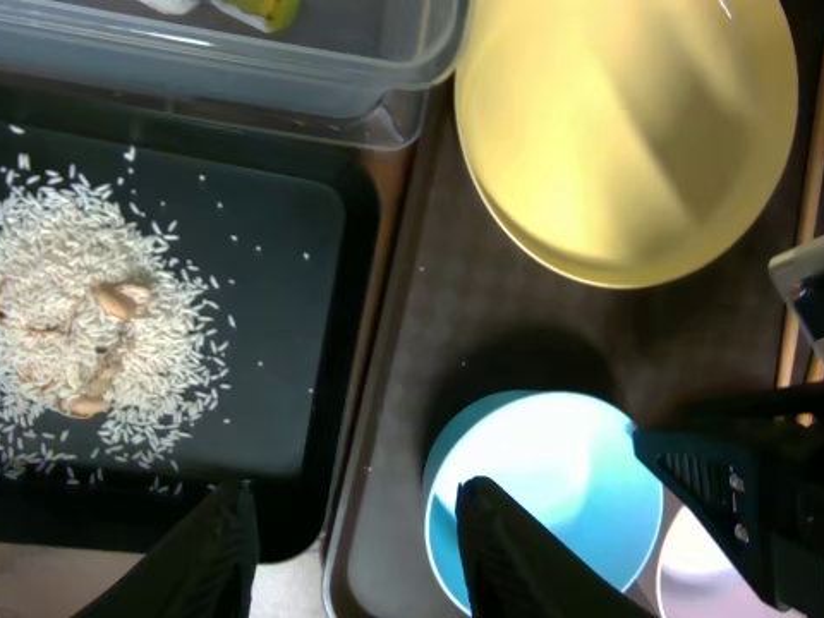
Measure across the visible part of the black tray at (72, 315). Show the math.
Real size ≈ 20.7 cm
Edge pixels: (55, 543), (90, 100)
Apparent size = √((90 − 55)² + (543 − 100)²) = 444 px
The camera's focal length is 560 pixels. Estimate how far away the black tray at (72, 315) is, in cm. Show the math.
Distance = focal length × real size ÷ apparent size = 560 × 20.7 ÷ 444 = 26.1 cm
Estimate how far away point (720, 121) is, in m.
0.297
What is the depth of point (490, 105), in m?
0.279
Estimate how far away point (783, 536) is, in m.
0.177
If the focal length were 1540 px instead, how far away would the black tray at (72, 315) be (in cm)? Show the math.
Distance = focal length × real size ÷ apparent size = 1540 × 20.7 ÷ 444 = 71.8 cm
